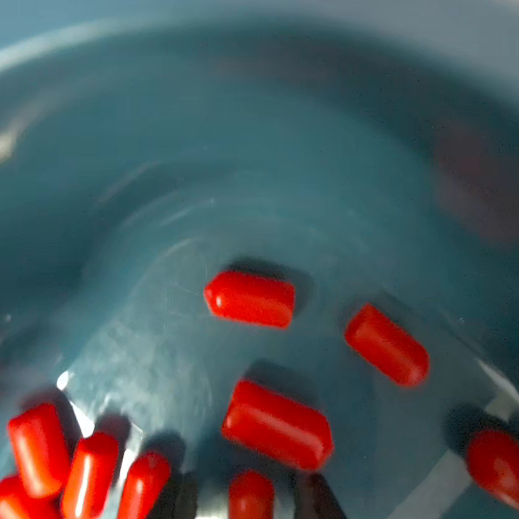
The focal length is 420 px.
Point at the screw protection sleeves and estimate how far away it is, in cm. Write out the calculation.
Pixel: (279, 424)
Opposite edges: (228, 405), (332, 451)
Span in the image = √((332 − 228)² + (451 − 405)²) = 114 px
True span ≈ 2.4 cm
Depth = focal length × true span ÷ span in the image = 420 × 2.4 ÷ 114 = 8.8 cm
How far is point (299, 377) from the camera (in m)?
0.095
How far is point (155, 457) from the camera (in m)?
0.097
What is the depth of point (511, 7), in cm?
8.7
